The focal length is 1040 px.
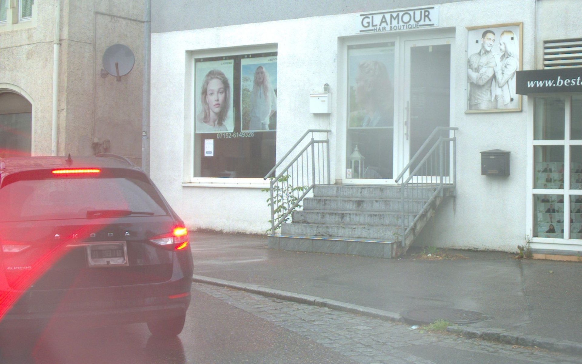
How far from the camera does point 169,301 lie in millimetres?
7369

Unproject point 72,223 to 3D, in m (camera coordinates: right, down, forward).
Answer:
(-1.51, 0.31, 7.25)

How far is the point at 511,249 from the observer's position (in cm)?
1485

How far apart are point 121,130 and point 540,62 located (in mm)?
10335

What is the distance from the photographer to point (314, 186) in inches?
669

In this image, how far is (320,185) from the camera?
55.1 ft

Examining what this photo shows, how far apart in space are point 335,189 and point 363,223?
1.18m

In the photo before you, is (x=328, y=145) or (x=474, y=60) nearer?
(x=474, y=60)

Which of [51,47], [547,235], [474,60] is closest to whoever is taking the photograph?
[547,235]

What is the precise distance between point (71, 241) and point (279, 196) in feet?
33.6

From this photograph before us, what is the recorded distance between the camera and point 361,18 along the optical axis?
16.5 m

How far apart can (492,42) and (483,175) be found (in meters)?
1.92

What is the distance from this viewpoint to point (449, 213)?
15453mm

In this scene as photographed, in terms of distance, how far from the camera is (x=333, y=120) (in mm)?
16743

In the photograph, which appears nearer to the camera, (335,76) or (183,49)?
(335,76)

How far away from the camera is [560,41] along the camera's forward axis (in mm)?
14524

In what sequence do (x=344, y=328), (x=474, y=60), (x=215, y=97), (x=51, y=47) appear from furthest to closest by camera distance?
(x=51, y=47) > (x=215, y=97) > (x=474, y=60) > (x=344, y=328)

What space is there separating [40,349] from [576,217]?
884cm

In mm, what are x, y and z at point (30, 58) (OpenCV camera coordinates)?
(-5446, -2515, 21889)

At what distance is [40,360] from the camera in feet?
23.4

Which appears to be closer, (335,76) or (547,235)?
(547,235)

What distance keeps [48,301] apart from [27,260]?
1.05 ft

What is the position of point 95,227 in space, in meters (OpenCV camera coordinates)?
(-1.36, 0.34, 7.29)
